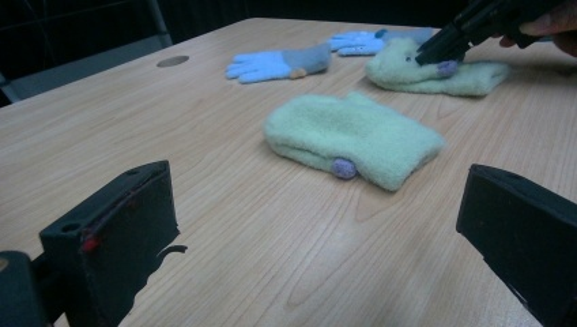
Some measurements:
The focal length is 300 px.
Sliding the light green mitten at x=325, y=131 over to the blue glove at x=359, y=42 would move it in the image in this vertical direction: up.
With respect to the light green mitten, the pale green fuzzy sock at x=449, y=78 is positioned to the right in the frame.
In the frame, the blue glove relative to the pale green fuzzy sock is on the left.
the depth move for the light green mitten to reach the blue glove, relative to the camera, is farther
